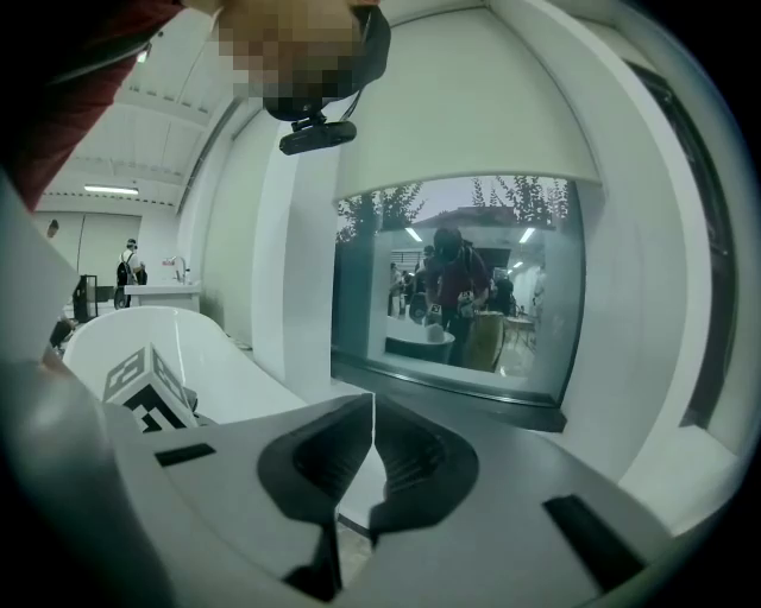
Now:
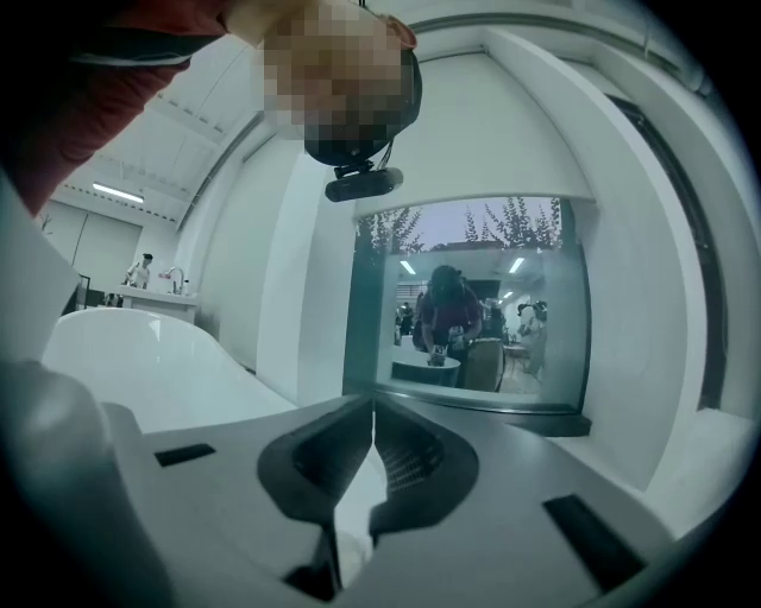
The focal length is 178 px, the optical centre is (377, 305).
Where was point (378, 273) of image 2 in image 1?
[368, 250]
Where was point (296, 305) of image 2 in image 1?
[278, 297]
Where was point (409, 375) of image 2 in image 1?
[402, 350]
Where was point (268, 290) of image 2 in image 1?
[255, 281]
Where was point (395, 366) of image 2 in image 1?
[388, 341]
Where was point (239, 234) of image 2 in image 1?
[233, 217]
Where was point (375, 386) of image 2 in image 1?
[366, 363]
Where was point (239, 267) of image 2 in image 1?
[235, 251]
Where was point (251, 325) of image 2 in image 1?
[250, 308]
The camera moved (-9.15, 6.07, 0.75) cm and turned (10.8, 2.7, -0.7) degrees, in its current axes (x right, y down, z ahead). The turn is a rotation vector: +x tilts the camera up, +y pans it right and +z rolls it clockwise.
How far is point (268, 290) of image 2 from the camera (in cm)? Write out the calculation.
Same point in image 1: (255, 281)
Lens distortion: too large to triangulate
Depth by eye ~ 50.5 cm
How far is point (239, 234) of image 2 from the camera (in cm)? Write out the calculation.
Same point in image 1: (233, 217)
Lens distortion: too large to triangulate
Depth by eye ~ 104.6 cm
